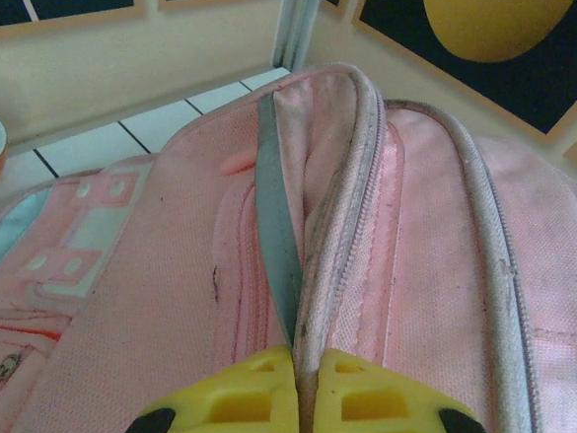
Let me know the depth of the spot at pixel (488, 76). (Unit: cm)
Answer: About 50.0 centimetres
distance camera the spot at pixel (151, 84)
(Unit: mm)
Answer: About 537 millimetres
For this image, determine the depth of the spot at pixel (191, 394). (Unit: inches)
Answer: About 2.6 inches
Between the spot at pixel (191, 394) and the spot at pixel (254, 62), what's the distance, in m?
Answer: About 0.665 metres
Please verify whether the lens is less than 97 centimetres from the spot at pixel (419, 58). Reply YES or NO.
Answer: YES
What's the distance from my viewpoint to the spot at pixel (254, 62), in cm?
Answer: About 66.4 centimetres
